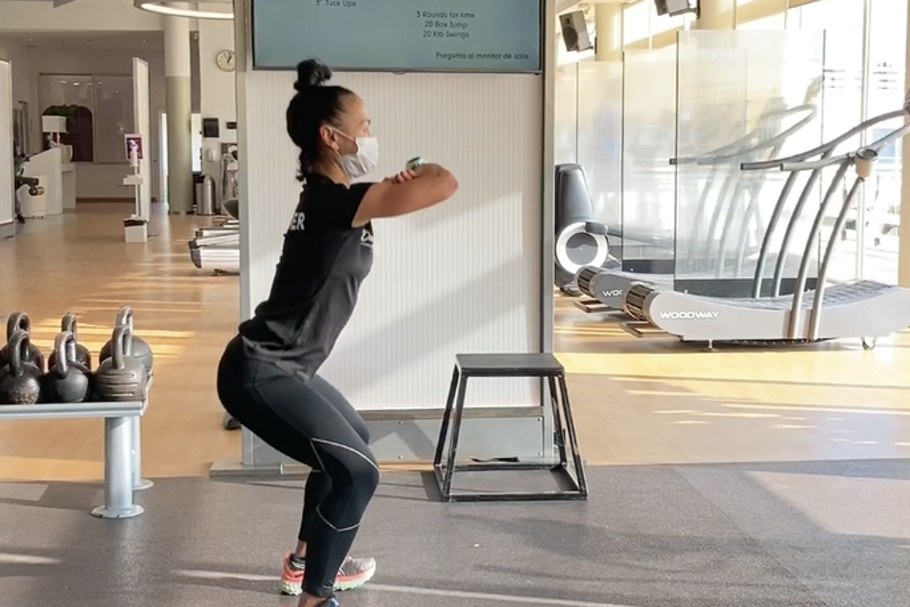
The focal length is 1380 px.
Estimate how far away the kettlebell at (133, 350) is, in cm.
494.9
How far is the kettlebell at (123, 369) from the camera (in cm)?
464.8
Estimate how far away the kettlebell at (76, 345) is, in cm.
475.8
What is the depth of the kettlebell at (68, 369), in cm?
462.9
